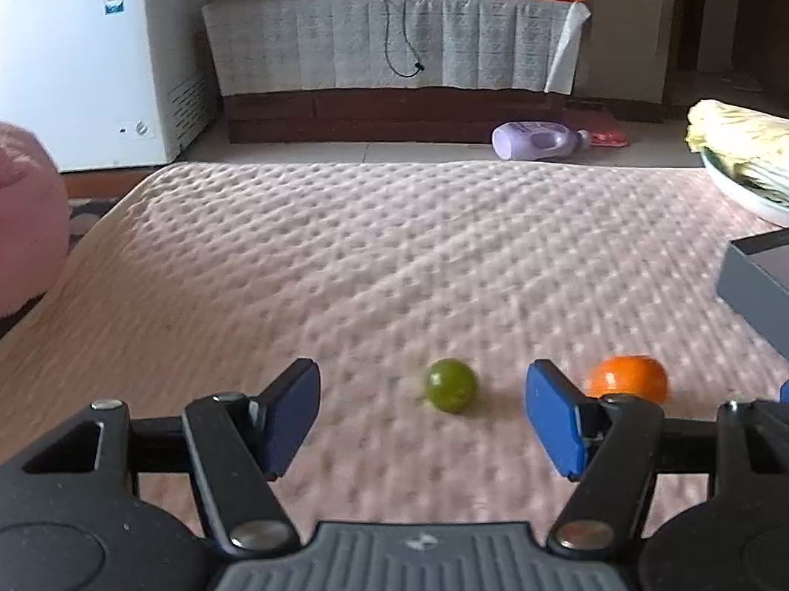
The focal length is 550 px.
[request] Looking through the camera, which side of the green lime does the orange at [625, 376] not sit on, left or right?
[reply] left
[request] Of the green lime and the orange at [625, 376], how many sit further right in the photo than the orange at [625, 376]: one or none?
[reply] none
